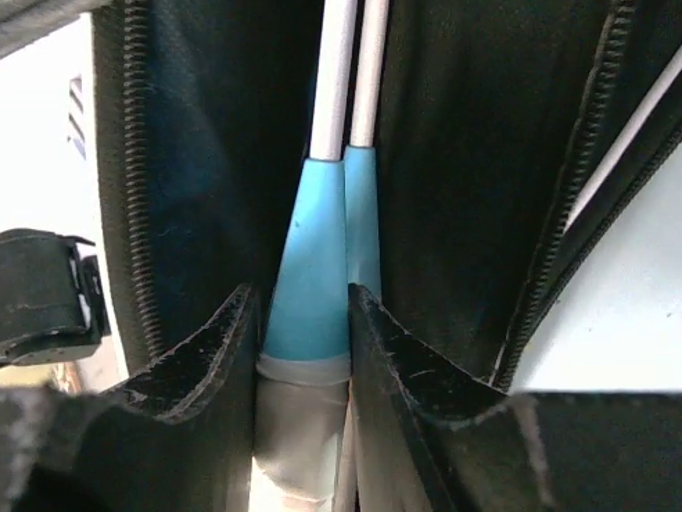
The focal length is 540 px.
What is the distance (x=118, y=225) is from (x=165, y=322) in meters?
0.030

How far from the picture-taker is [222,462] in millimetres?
73

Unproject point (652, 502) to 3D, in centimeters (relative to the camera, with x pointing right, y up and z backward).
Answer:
(1.7, -1.4, -3.2)

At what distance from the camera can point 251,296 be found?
5.08 inches

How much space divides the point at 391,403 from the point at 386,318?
1.71 inches

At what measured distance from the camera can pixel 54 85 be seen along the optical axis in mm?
587

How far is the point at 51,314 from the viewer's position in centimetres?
33.9

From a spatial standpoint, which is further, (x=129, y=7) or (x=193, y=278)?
(x=193, y=278)

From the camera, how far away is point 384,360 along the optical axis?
3.63 inches

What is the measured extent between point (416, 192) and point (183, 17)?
8.2cm

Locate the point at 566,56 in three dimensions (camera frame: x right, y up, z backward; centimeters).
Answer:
(5.6, 5.0, -13.6)

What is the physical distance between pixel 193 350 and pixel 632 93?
121 millimetres

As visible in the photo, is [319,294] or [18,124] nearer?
[319,294]

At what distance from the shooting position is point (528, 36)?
14.0 cm

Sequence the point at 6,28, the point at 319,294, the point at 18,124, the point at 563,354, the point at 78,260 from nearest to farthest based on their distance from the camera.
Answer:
the point at 6,28 < the point at 319,294 < the point at 563,354 < the point at 78,260 < the point at 18,124

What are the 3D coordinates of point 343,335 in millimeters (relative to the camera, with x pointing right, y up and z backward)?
(0, -18, -124)

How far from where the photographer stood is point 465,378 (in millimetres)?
85

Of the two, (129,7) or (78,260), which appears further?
(78,260)

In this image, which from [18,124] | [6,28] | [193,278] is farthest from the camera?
[18,124]

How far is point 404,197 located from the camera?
16.5cm

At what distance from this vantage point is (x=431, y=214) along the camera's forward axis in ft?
0.533

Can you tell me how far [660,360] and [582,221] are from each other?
0.174 feet
